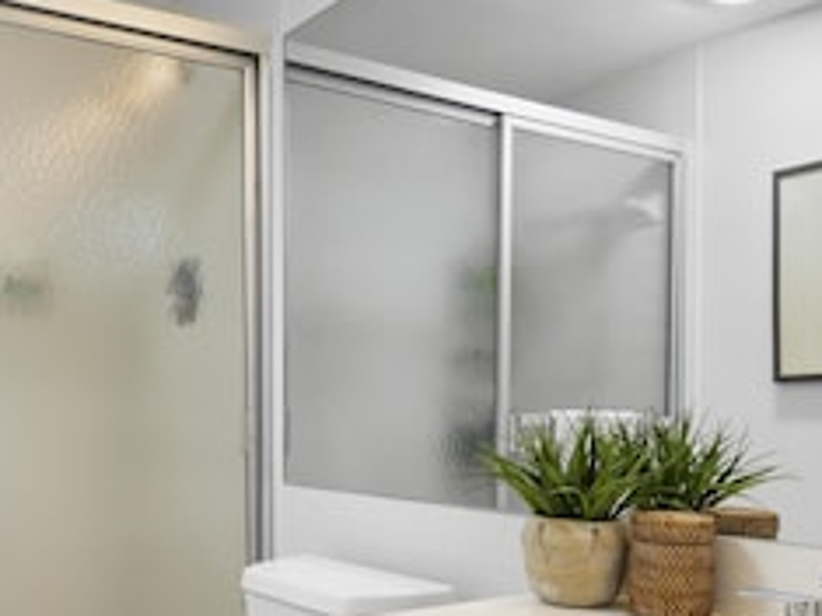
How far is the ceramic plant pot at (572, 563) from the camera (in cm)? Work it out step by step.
Endpoints: (524, 563), (624, 563)
Real size ≈ 13.3 cm
Size in the image = 624 − 524 = 100 px
Focal length ≈ 990 px
Depth = focal length × real size / size in the image = 990 × 13.3 / 100 = 131.7 cm
